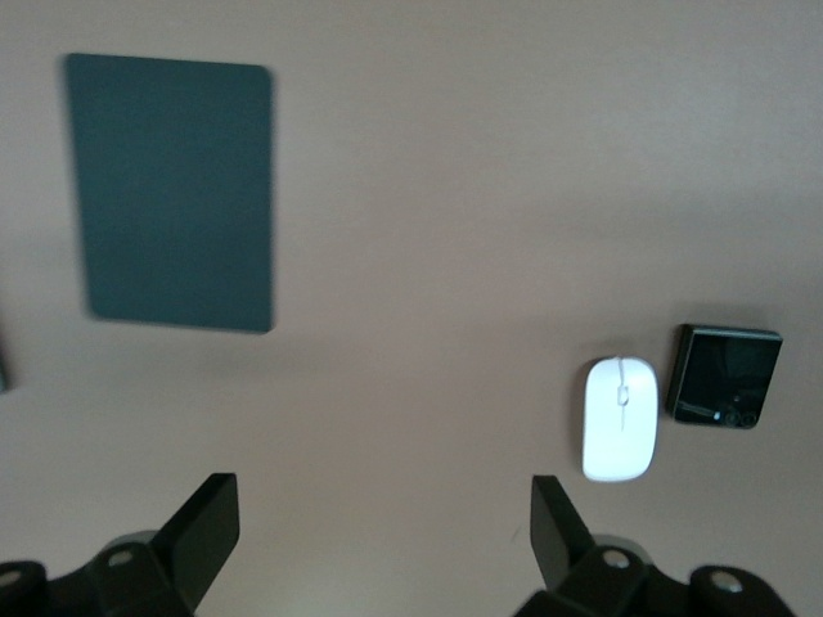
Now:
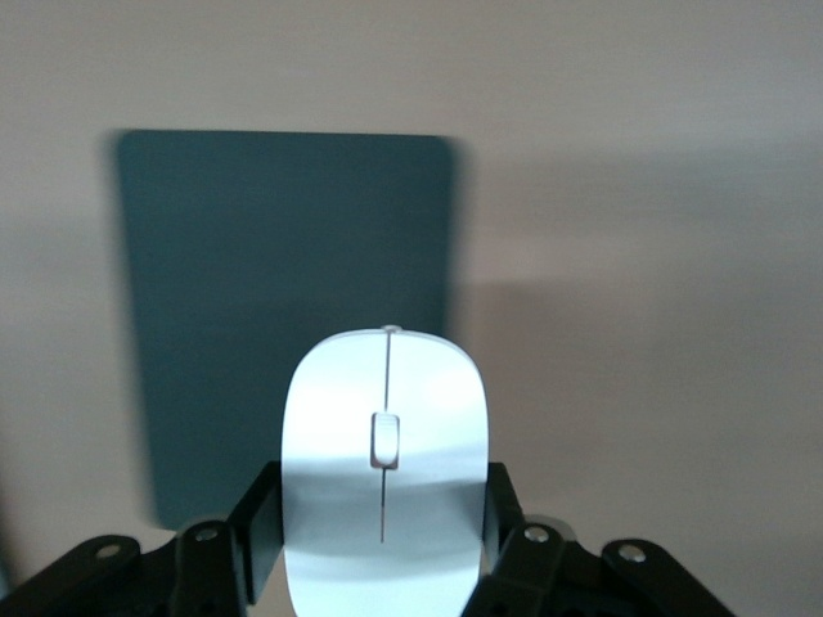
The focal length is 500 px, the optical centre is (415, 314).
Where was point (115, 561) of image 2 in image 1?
on the gripper
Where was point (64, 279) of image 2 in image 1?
[31, 147]
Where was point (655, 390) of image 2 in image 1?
[392, 229]
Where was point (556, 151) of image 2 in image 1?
[323, 77]
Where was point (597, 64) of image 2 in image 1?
[343, 26]
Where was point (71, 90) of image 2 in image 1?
[34, 26]
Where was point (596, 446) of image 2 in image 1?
[359, 266]
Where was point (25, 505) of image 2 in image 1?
[3, 301]
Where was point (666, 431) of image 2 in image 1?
[401, 257]
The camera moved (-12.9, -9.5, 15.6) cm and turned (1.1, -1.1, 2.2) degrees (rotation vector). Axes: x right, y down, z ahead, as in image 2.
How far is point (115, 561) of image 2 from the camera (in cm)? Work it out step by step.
In image 1: it moves with the camera, so can't triangulate
Depth by eye ~ 10.2 cm
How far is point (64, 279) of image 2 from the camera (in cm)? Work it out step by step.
In image 1: (31, 147)
Lens distortion: small
Corrected for the turn = (31, 147) rotated by (-1.1, 1.1, -2.2) degrees = (42, 174)
Parallax in y = 174 - 279 = -105 px
Pixels from centre = 174 - 314 = -140 px
Depth = (focal length * move down - pixels from centre * move ahead) / parallax = (500 * (-9.5) - (-140) * 15.6) / (-105) = (-4750 - (-2184)) / (-105) = -2566 / (-105) = 24.4 cm
